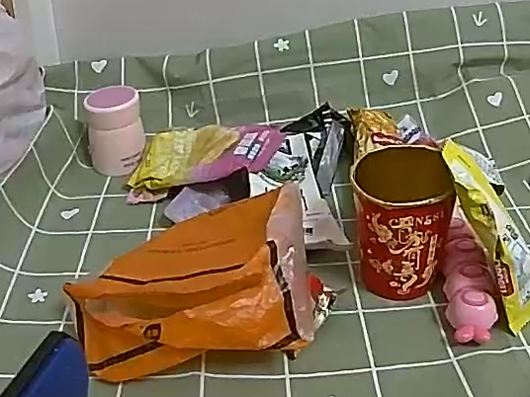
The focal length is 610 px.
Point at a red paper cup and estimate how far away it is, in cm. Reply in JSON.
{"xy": [404, 223], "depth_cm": 34.2}
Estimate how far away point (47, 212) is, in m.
0.450
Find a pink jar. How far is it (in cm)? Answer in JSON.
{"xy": [113, 129], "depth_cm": 48.5}
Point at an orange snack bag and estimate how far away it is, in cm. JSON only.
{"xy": [190, 298], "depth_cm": 29.0}
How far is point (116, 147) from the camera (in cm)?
49.2
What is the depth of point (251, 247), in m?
0.304
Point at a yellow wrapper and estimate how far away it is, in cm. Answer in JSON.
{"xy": [495, 239], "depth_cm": 33.3}
